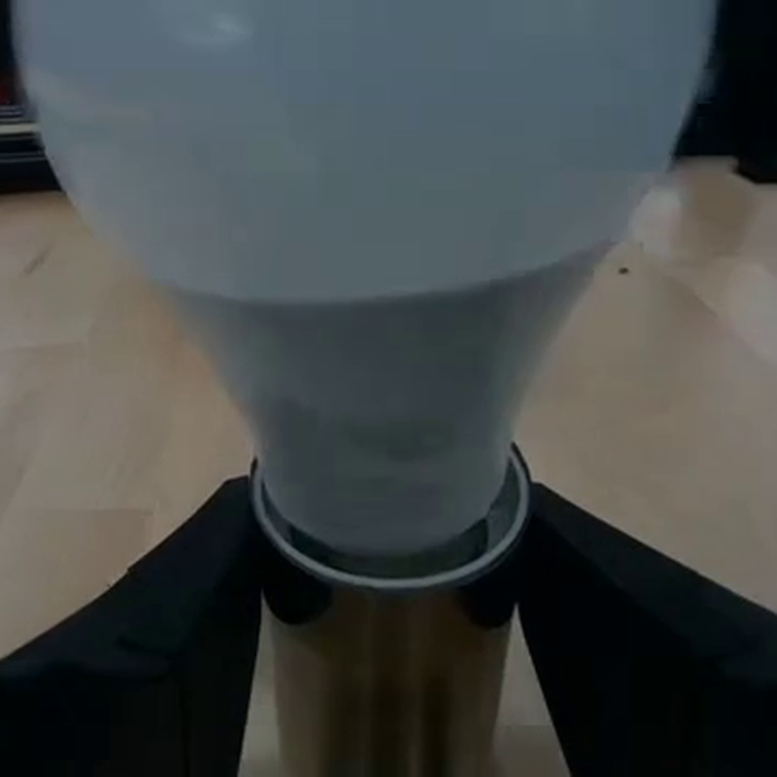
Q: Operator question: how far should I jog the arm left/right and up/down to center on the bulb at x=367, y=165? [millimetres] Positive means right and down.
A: (-7, -54)
